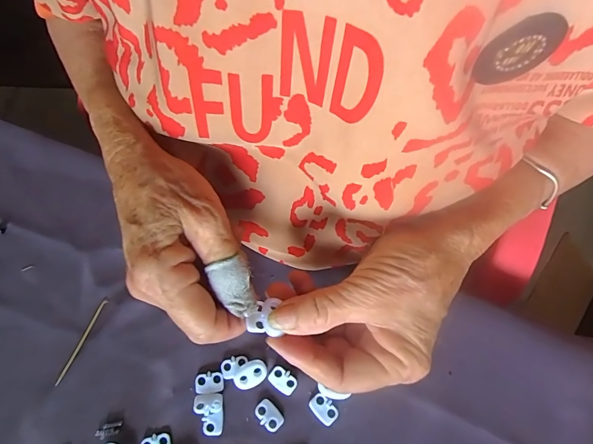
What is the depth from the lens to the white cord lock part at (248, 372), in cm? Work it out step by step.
Opposite edges: (234, 384), (266, 366)
Physical size across the line of sight ≈ 2.4 cm
Size in pixels = √((266 − 234)² + (384 − 366)²) = 37 px
Focal length ≈ 370 px
Depth = focal length × physical size ÷ size in pixels = 370 × 2.4 ÷ 37 = 24.0 cm
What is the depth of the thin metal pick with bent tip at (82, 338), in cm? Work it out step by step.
Opposite edges: (107, 297), (55, 386)
Physical size across the line of sight ≈ 7.1 cm
Size in pixels = √((107 − 55)² + (386 − 297)²) = 103 px
Depth = focal length × physical size ÷ size in pixels = 370 × 7.1 ÷ 103 = 25.5 cm
